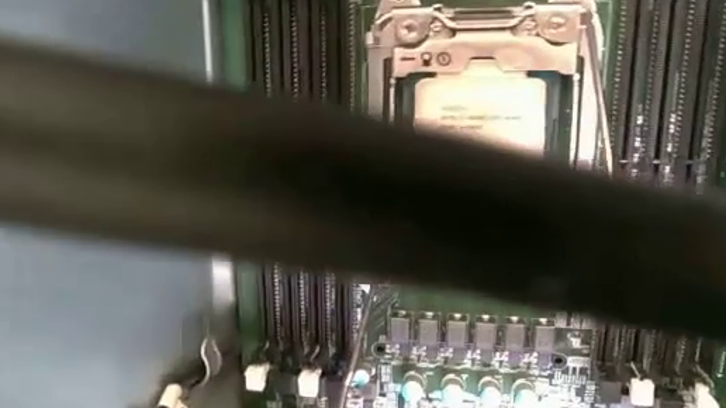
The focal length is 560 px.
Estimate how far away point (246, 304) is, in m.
0.216
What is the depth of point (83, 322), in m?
0.142
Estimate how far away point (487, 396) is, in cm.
20.2
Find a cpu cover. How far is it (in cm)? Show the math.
Position in the image: (477, 24)
Edge pixels: (368, 79), (600, 70)
Apparent size = sqrt((600 - 368)^2 + (79 - 70)^2) = 232 px
Physical size ≈ 7.6 cm
Distance from the camera = focal length * physical size / apparent size = 560 * 7.6 / 232 = 18.3 cm
